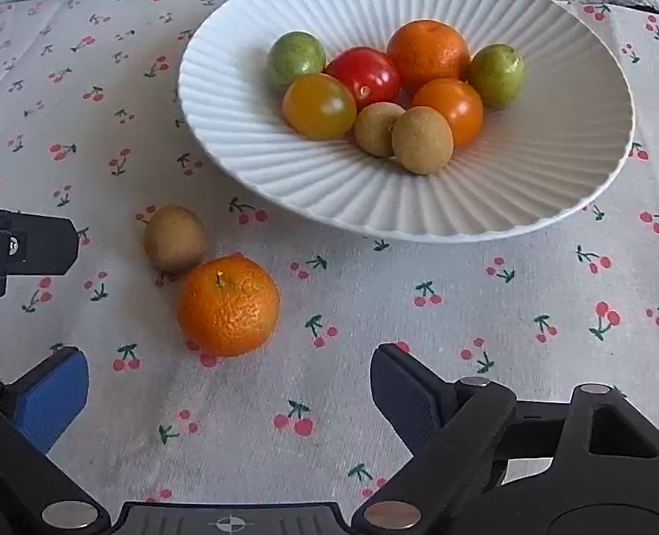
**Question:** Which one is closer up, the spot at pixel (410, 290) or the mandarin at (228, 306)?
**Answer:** the mandarin at (228, 306)

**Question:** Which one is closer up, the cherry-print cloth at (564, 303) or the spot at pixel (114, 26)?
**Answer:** the cherry-print cloth at (564, 303)

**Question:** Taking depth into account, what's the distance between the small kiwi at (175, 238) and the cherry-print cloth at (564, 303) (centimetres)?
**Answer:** 16.0 cm

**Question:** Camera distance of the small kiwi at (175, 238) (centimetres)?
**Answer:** 21.0 cm

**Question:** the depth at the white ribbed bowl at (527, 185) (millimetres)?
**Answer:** 209 mm

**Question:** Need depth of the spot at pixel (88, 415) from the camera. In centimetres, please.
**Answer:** 18.7 cm

